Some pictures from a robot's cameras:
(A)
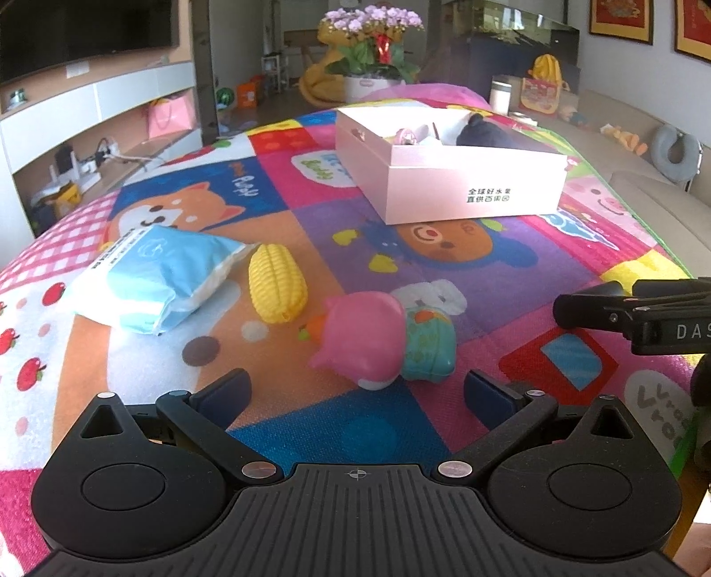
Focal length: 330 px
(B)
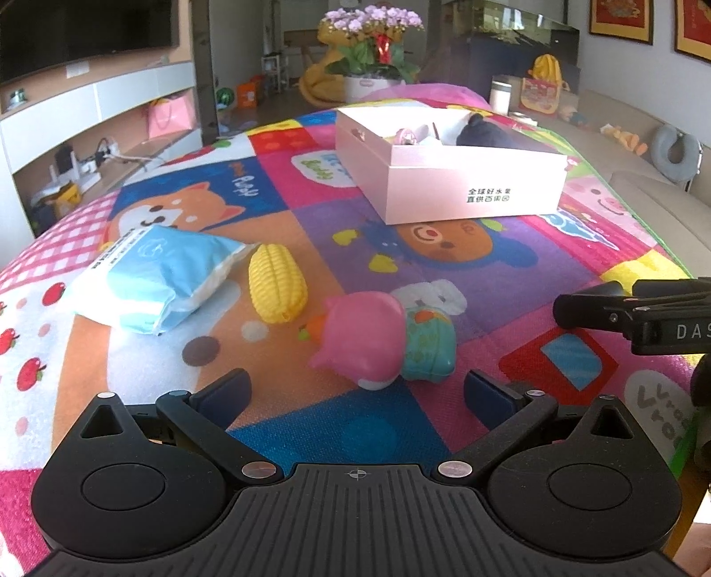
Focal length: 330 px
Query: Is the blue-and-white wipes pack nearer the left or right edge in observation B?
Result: left
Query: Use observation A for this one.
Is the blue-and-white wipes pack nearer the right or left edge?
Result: left
